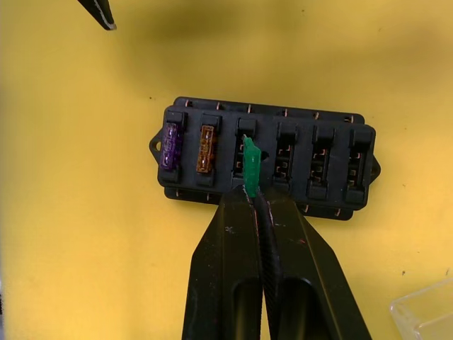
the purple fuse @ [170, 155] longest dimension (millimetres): 20
